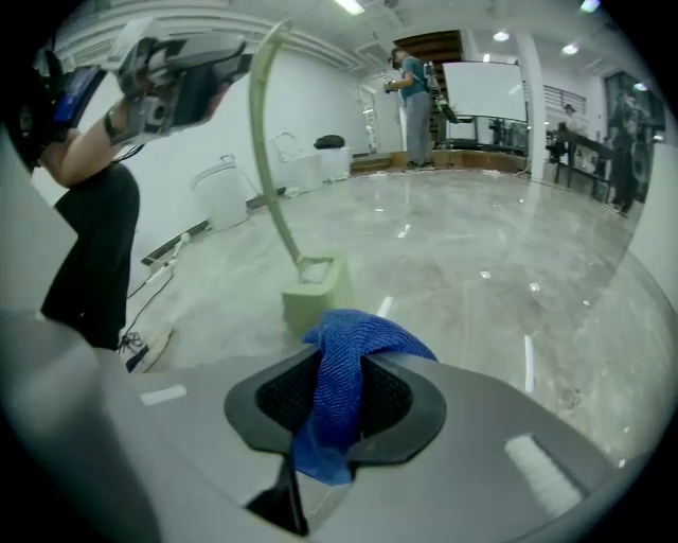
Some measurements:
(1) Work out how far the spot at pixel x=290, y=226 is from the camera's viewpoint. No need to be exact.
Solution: 30 inches
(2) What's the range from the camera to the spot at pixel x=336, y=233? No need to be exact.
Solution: 22 inches
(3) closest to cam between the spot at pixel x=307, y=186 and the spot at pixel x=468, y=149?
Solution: The spot at pixel x=307, y=186
